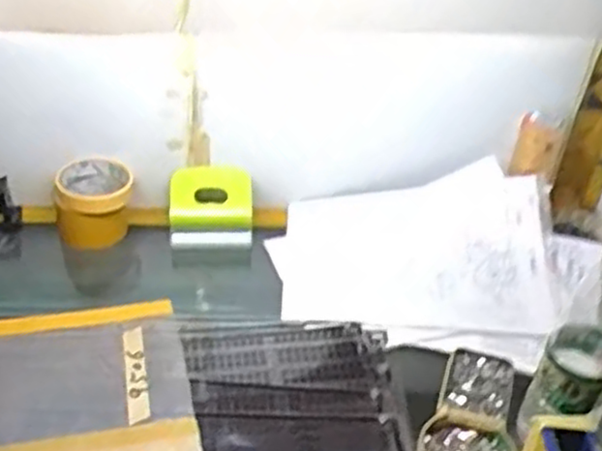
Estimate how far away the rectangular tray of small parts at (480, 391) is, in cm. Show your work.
Edge pixels: (442, 380), (512, 394)
True span ~ 6.8 cm
Apparent span = sqrt((512 - 442)**2 + (394 - 380)**2) = 71 px
Focal length ~ 750 px
Depth = focal length * true span / apparent span = 750 * 6.8 / 71 = 71.8 cm
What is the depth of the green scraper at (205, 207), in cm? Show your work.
Edge pixels: (210, 165), (210, 249)
True span ~ 10.1 cm
Apparent span = 249 - 165 = 84 px
Depth = focal length * true span / apparent span = 750 * 10.1 / 84 = 90.2 cm
